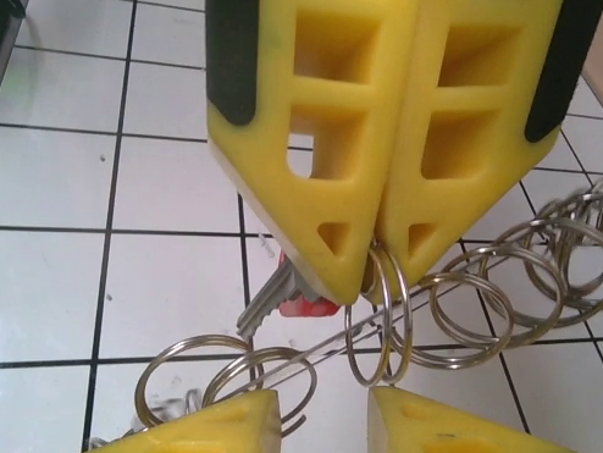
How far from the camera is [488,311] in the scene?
1.310 feet

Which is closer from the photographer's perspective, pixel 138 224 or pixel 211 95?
pixel 211 95

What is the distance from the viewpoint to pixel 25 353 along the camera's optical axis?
0.973 feet

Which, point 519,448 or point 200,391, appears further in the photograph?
point 200,391

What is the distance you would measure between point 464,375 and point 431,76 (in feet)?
1.117

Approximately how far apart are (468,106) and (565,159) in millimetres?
564

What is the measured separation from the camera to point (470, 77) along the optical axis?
0.245ft

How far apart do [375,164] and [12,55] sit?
18.83 inches

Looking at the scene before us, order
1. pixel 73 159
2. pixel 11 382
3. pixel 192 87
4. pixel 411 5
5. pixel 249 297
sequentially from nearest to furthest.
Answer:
1. pixel 411 5
2. pixel 11 382
3. pixel 249 297
4. pixel 73 159
5. pixel 192 87

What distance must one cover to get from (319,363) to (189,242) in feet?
0.436

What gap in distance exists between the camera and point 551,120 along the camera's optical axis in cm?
7.1

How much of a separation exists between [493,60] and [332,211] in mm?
33

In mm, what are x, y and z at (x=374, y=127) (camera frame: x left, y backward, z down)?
(-10, -67, -14)

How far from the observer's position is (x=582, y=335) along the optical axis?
16.09 inches

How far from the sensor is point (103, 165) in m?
0.392

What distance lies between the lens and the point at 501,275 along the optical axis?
42.6 cm

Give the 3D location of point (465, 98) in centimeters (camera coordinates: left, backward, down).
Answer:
(-2.3, -6.8, -1.8)

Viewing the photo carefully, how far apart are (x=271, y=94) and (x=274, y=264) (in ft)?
1.043

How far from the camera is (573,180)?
533 mm

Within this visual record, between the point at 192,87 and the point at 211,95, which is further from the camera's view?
the point at 192,87

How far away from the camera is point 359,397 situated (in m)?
0.331

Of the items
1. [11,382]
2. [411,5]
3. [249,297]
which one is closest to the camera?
[411,5]

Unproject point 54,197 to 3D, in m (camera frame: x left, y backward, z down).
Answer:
(0.185, -0.364, -0.022)
